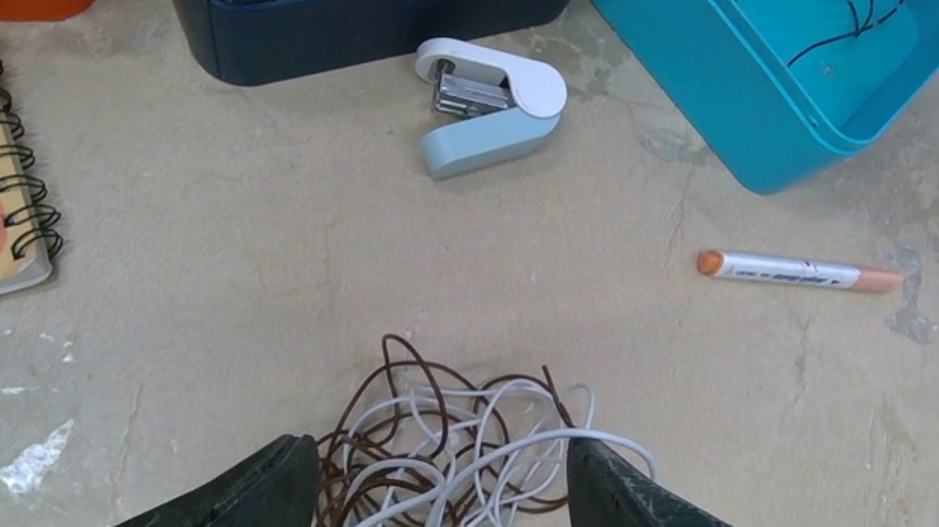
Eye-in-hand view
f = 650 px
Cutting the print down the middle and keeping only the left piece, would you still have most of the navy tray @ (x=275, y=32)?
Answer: Yes.
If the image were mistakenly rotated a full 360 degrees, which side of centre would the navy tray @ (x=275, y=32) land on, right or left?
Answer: Left.
